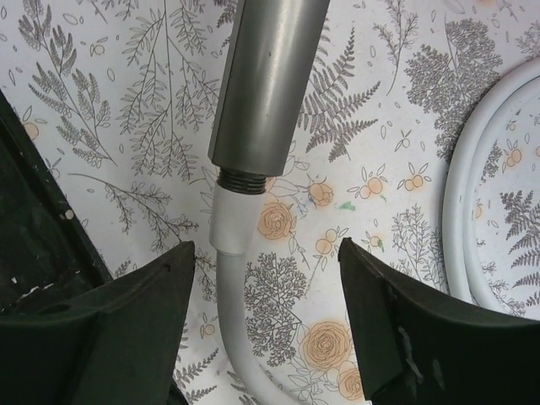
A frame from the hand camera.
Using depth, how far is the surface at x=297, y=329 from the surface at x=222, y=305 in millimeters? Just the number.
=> 108
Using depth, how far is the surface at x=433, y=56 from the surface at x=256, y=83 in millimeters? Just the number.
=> 206
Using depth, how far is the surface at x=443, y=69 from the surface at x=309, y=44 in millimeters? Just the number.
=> 194
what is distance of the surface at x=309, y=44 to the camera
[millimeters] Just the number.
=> 115
